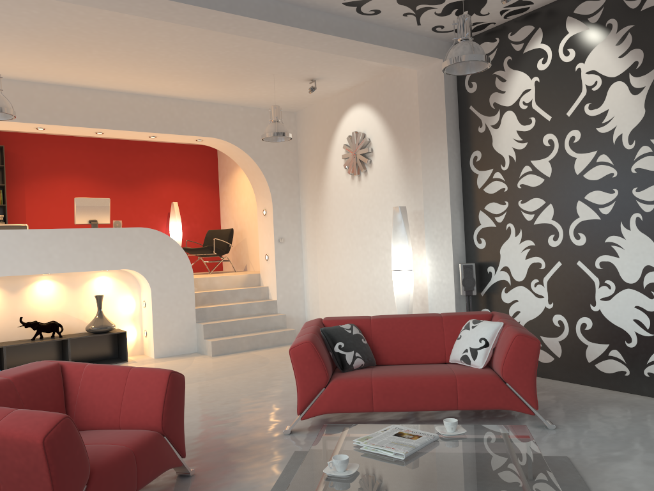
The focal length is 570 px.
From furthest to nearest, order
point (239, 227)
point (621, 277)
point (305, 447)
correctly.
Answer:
1. point (239, 227)
2. point (621, 277)
3. point (305, 447)

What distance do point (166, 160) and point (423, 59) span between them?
623cm

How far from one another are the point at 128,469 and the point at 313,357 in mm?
1608

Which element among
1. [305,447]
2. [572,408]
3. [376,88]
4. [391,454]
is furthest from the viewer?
[376,88]

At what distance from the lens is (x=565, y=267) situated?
5199 millimetres

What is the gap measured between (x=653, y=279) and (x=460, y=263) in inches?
74.0

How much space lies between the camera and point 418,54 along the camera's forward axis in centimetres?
587

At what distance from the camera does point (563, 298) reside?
5225 millimetres

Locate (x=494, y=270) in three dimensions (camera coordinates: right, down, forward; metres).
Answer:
(1.73, 0.26, 5.86)

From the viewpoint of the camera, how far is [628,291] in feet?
15.5

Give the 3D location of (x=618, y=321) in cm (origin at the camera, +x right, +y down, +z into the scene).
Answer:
(248, 65, 481)

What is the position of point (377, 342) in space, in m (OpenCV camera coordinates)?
(0.42, 0.80, 4.68)

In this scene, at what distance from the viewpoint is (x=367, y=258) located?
24.8ft

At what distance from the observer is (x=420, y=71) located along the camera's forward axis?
635 cm

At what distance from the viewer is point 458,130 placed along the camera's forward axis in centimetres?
616

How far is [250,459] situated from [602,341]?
10.5 ft

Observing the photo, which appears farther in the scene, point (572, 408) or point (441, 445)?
point (572, 408)

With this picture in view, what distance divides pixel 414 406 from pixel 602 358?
2.03 m

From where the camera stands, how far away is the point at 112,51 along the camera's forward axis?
19.4 ft

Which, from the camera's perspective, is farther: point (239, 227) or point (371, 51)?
point (239, 227)

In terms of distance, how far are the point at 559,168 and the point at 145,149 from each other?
773 centimetres

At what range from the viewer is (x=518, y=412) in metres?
3.97

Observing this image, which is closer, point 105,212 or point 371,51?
point 371,51
